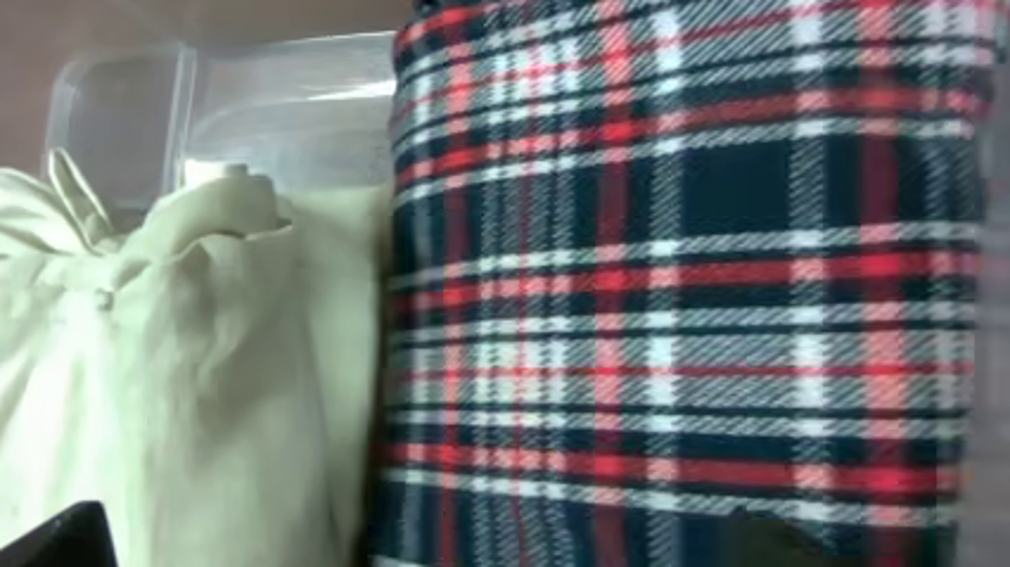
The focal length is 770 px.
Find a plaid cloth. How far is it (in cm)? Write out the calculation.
Position in the image: (705, 264)
Edge pixels: (389, 294), (974, 327)
Size in pixels = sqrt((974 - 389)^2 + (327 - 294)^2) = 586 px
Real size ≈ 12.7 cm
Distance from the camera = focal length * real size / size in pixels = 770 * 12.7 / 586 = 16.7 cm
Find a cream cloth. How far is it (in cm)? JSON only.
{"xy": [112, 383], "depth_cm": 18.2}
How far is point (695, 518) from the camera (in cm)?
15.0
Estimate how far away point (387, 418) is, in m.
0.200
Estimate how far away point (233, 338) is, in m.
0.183
